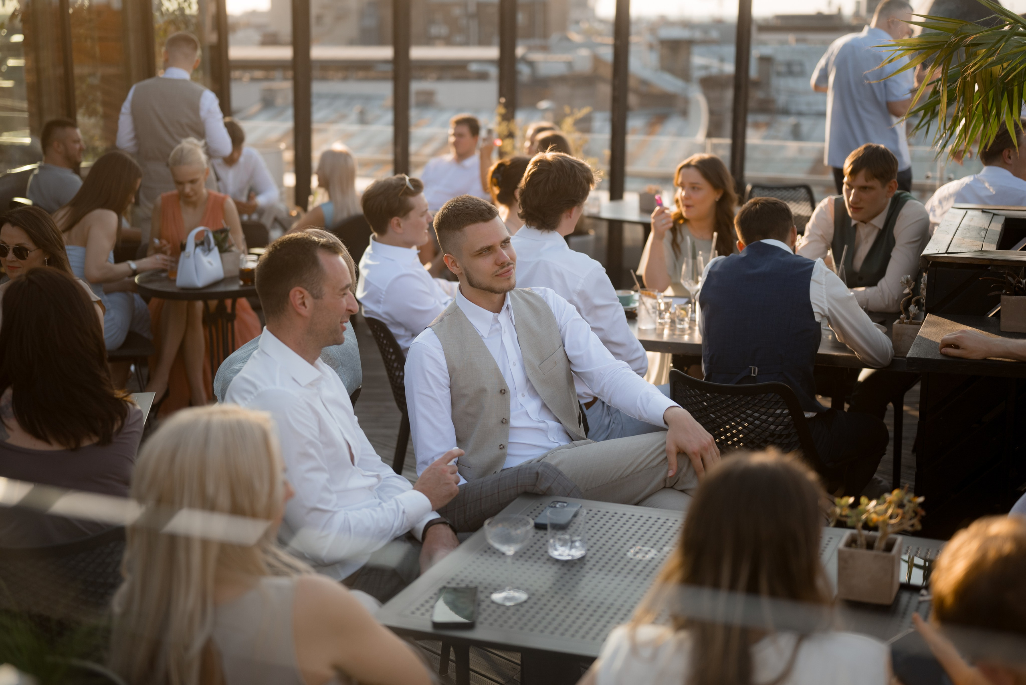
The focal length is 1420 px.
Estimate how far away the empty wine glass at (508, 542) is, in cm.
252.0
